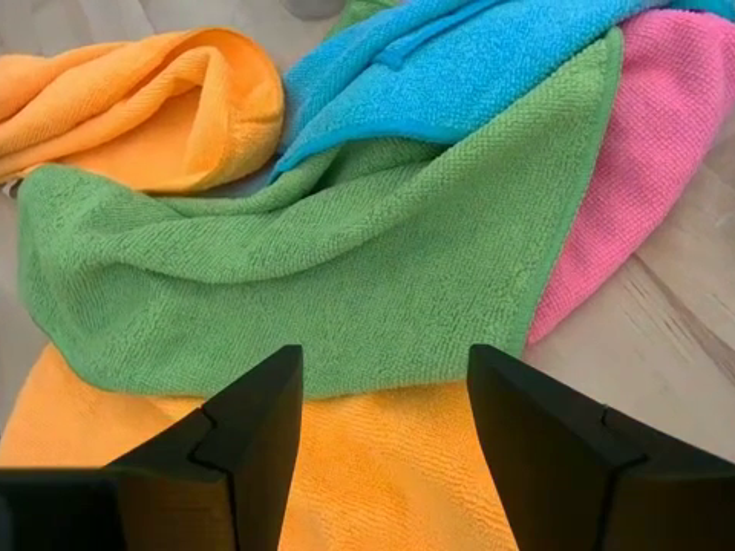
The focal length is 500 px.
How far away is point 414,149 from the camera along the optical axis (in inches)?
8.19

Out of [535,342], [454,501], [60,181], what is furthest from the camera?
[60,181]

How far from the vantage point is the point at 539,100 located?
0.184m

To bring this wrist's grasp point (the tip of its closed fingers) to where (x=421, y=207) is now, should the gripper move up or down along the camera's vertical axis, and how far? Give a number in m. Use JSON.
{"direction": "up", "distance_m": 0.046}

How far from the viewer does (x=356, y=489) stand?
201 mm

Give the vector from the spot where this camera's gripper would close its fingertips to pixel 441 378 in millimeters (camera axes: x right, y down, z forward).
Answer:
(24, 22, 89)

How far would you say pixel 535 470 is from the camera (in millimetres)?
79

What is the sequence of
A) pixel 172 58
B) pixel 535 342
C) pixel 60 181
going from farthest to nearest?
pixel 172 58
pixel 60 181
pixel 535 342

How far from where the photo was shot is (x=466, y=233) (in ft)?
0.674

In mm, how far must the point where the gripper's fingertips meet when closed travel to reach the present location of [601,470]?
53

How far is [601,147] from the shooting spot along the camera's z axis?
203 mm

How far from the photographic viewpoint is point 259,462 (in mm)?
68

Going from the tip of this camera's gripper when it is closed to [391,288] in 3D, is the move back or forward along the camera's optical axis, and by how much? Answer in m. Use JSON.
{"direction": "forward", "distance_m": 0.105}

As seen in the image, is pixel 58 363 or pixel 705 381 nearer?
pixel 705 381

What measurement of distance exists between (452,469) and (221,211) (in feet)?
0.519

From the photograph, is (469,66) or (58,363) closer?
(469,66)

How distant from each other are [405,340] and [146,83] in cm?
23.6

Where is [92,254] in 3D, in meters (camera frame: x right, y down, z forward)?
(-0.124, -0.009, 0.218)

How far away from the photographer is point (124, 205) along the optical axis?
0.244 meters

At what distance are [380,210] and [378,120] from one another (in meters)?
0.037

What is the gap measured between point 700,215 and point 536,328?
8.2 centimetres

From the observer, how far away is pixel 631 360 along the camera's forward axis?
19.7 centimetres

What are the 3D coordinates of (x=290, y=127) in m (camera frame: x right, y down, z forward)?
(-0.040, -0.075, 0.252)

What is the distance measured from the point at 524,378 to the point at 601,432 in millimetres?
20

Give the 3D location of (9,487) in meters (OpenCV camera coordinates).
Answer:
(-0.025, 0.015, 0.033)

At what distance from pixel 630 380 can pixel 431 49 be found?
15.5cm

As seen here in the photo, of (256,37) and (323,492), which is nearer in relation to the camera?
(323,492)
